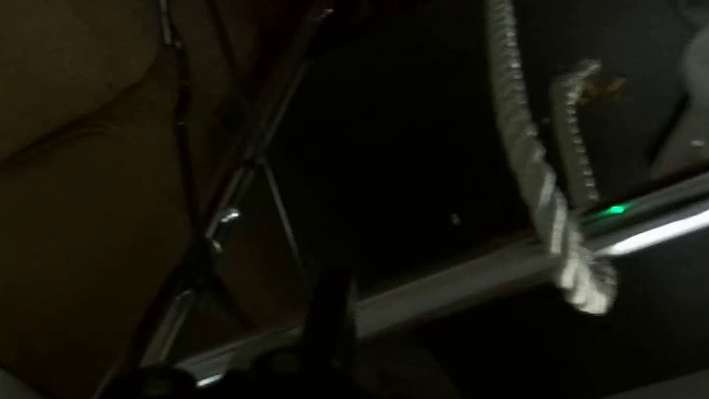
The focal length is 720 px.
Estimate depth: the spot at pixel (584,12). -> Roughly 24.1 in.
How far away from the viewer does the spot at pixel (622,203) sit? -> About 10.0 in from the camera.
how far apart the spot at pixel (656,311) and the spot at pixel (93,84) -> Straight line: 25.7 in.
